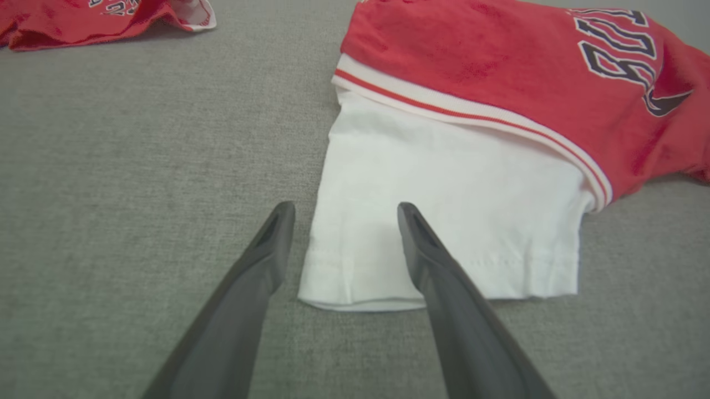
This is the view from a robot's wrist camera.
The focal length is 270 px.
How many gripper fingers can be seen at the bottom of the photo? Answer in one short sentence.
There are two gripper fingers.

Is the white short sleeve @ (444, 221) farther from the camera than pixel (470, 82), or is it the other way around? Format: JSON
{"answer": "pixel (470, 82)"}

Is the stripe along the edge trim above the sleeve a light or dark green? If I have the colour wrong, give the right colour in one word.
Red

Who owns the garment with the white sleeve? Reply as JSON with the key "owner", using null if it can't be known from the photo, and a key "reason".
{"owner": null, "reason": "The photo doesn't show who the garment belongs to."}

